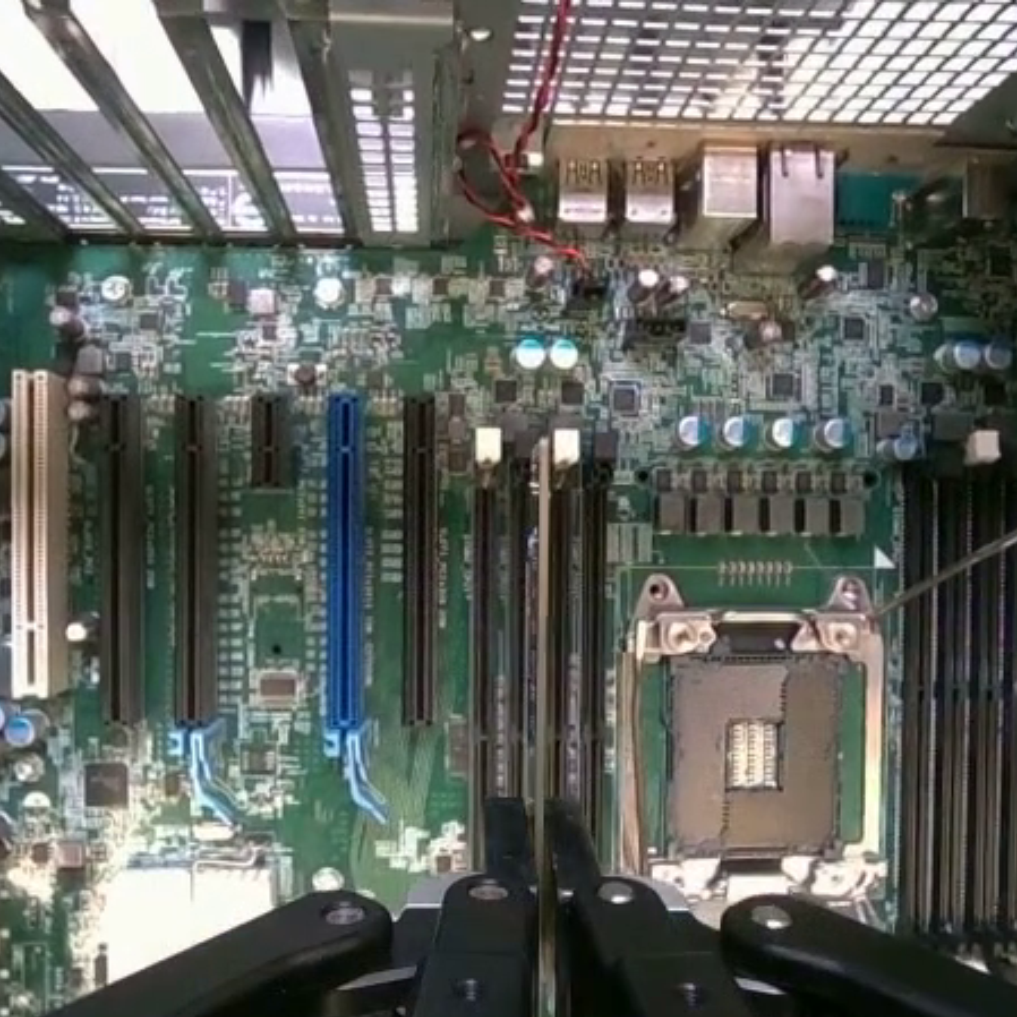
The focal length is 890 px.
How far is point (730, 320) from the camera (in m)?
0.253
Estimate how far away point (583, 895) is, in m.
0.111
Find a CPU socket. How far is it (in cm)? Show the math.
Location: (753, 739)
Endpoints: (619, 739), (882, 739)
Apparent size = 882 − 619 = 263 px
Actual size ≈ 7.7 cm
Depth = focal length × actual size ÷ apparent size = 890 × 7.7 ÷ 263 = 26.1 cm
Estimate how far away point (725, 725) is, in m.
0.253
